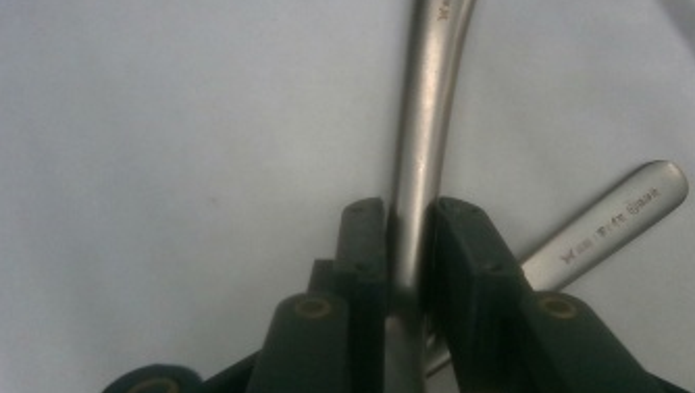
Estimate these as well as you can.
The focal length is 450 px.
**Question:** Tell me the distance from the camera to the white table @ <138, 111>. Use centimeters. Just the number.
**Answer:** 12.1

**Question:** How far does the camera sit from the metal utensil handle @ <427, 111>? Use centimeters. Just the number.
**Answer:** 9.8

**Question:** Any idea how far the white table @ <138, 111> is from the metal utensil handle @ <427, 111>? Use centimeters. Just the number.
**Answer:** 7.5

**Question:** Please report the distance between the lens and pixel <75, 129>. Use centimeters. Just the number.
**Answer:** 12.1

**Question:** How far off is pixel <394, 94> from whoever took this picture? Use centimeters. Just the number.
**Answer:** 11.7

